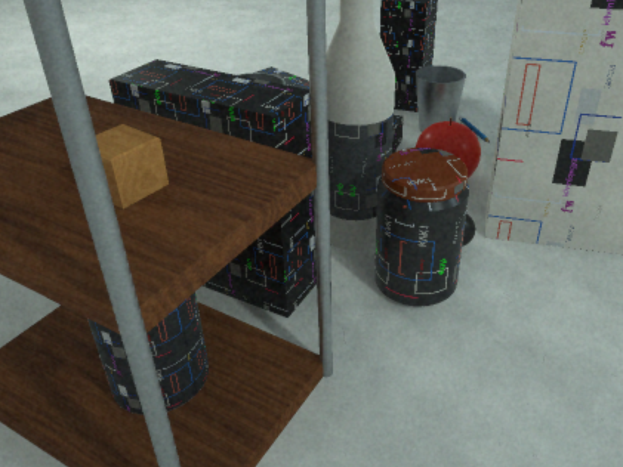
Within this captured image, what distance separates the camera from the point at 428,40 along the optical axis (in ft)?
2.896

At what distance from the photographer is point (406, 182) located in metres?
0.489

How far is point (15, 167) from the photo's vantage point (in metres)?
0.388

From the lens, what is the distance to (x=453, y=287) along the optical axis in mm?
559

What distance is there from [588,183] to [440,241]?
18.8cm

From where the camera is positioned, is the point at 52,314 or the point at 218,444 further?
the point at 52,314

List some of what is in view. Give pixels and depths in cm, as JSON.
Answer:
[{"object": "cube", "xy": [132, 164], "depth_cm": 33.5}, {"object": "box", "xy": [409, 37], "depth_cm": 85.5}, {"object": "bottle", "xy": [357, 105], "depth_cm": 53.5}]

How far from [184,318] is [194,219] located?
113 millimetres

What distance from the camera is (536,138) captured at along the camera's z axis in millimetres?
560

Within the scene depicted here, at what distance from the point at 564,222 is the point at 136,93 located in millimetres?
443

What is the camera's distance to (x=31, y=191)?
363mm

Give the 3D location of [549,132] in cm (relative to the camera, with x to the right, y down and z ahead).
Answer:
(23.4, -9.9, 55.3)

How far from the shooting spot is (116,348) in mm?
412

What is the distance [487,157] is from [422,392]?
0.420m

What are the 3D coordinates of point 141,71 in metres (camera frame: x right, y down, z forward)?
(-0.149, -0.143, 0.517)

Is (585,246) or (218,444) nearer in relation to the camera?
(218,444)

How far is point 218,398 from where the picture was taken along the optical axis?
465 millimetres
